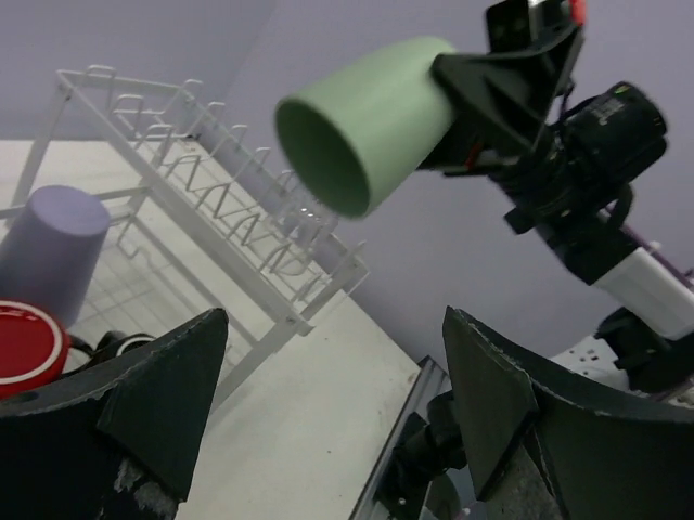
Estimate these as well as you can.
Suppose a lens blur is added that grows stronger with distance from the camera. Which of the pale green tumbler @ (360, 129) or the lavender tumbler @ (51, 244) would be less blurred? -> the pale green tumbler
If the gripper is at the image centre, which way, left or right, must it move in the image to get away from the lavender tumbler @ (51, 244)? -> right
If a person looks straight into the lens, is the pale green tumbler @ (360, 129) on their right side relative to the lavender tumbler @ (51, 244)? -> no
